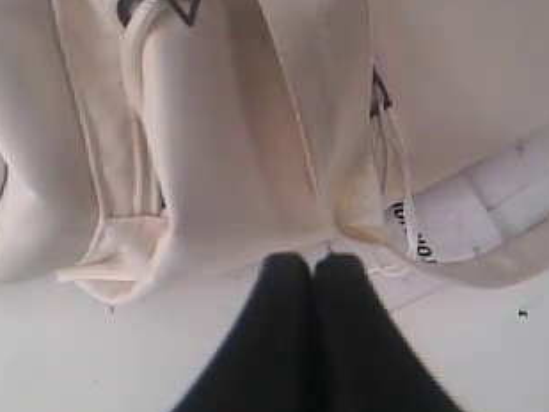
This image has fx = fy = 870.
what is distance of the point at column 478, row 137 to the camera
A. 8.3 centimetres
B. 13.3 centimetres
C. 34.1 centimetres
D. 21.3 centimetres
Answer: C. 34.1 centimetres
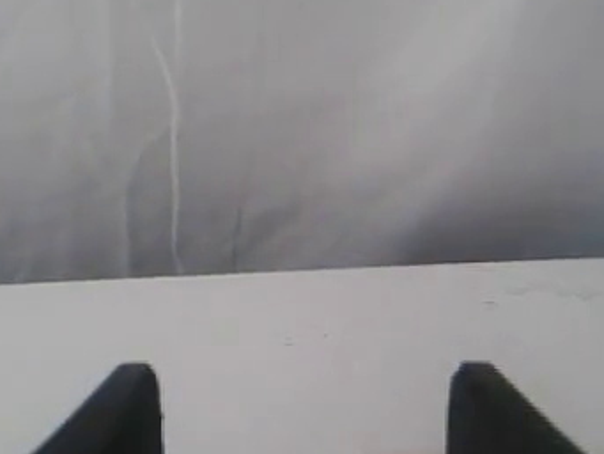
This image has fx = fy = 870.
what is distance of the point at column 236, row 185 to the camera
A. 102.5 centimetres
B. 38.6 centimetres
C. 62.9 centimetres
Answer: C. 62.9 centimetres
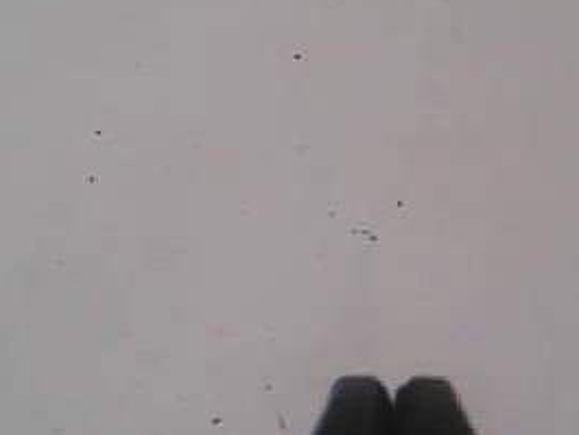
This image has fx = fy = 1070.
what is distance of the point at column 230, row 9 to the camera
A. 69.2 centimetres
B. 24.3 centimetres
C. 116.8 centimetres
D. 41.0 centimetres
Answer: D. 41.0 centimetres
